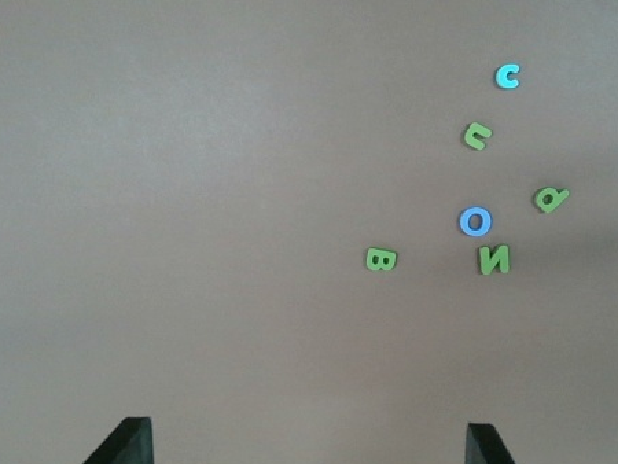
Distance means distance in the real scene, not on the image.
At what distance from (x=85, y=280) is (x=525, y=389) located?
53.4 centimetres

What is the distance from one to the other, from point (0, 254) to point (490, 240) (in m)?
0.569

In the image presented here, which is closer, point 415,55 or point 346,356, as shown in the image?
point 415,55

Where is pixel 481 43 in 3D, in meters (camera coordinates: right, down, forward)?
(0.180, -0.197, 0.548)

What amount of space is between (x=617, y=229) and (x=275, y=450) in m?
0.479

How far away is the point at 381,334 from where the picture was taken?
24.18 inches

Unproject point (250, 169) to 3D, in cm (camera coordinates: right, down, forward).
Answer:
(-6.4, -6.9, 59.7)

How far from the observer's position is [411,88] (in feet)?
1.850

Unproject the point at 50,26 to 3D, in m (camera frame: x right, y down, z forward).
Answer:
(-0.277, -0.220, 0.594)

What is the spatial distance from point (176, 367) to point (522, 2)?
0.562 meters

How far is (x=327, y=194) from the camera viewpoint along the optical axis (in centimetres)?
59.3

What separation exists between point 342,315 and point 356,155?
0.600 feet

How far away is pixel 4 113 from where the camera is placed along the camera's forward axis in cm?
61.6

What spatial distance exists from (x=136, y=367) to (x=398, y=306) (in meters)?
0.325

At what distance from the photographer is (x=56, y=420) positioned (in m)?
0.679

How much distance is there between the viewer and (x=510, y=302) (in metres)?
0.591

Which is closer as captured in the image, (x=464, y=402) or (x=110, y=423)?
(x=464, y=402)

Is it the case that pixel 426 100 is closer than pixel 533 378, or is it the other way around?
pixel 426 100

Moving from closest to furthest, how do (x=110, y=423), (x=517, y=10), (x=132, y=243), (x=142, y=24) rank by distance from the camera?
(x=517, y=10)
(x=142, y=24)
(x=132, y=243)
(x=110, y=423)

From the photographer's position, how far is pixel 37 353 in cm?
66.4

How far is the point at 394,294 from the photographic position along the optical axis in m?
0.604

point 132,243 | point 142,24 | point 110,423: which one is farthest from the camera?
point 110,423

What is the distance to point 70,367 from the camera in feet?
2.176
